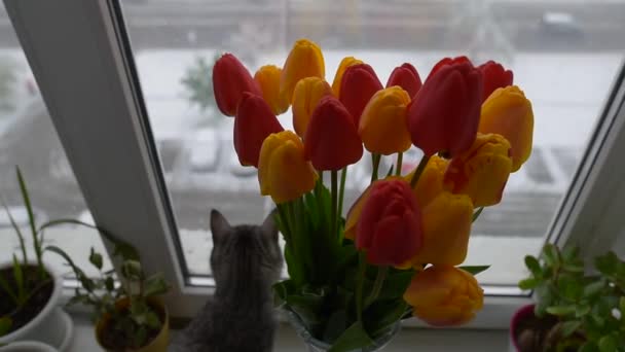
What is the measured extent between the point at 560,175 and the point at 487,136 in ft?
1.63

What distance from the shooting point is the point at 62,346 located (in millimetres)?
830

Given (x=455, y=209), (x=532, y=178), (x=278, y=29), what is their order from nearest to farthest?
(x=455, y=209), (x=278, y=29), (x=532, y=178)

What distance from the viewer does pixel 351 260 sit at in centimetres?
45

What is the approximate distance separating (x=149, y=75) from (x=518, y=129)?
0.47 metres

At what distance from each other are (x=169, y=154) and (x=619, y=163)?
585 mm

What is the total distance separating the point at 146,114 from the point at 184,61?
94mm

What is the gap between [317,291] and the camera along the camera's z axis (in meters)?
0.45

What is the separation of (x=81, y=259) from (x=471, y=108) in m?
0.78

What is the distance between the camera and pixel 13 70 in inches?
27.5

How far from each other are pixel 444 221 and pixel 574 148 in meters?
0.50

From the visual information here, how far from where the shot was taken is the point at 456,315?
0.36m

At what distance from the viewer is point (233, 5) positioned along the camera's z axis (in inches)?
25.0

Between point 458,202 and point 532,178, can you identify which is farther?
point 532,178

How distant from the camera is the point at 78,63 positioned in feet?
1.83

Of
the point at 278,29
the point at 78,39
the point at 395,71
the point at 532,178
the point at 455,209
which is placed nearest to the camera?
the point at 455,209

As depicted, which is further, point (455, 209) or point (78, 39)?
point (78, 39)

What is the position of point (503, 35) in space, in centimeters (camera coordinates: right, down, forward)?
(23, -17, 66)

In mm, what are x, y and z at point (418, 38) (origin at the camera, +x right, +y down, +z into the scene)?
(130, -168, 659)

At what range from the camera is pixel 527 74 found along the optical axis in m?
0.69

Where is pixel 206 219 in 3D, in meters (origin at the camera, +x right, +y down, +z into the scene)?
(-0.17, 0.07, 0.86)

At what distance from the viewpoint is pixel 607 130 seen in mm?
641

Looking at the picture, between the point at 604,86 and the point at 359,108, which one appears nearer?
the point at 359,108
